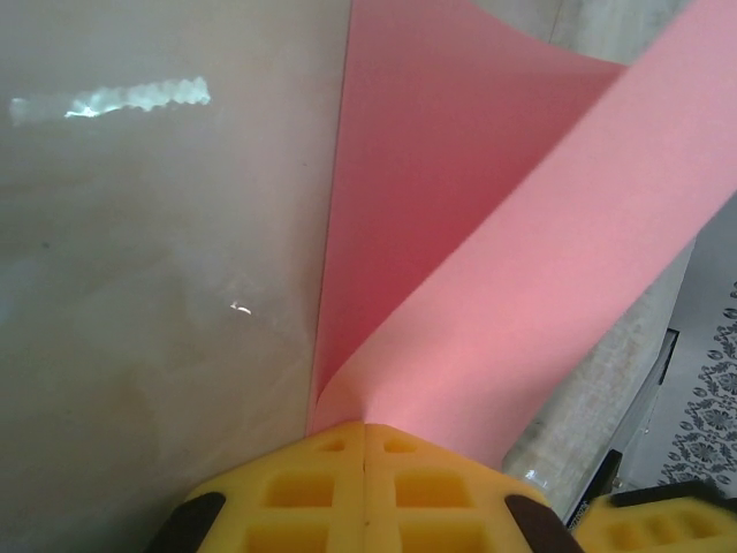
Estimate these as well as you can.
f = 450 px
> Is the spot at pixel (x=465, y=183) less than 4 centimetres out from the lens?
No.
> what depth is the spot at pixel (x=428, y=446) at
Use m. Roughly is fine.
0.08 metres.
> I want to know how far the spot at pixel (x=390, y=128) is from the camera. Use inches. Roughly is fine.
3 inches.
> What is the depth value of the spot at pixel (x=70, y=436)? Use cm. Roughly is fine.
5 centimetres.
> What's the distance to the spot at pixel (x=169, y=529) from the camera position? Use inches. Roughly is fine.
2 inches.
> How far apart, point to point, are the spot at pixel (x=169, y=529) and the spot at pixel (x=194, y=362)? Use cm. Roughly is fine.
2 centimetres.
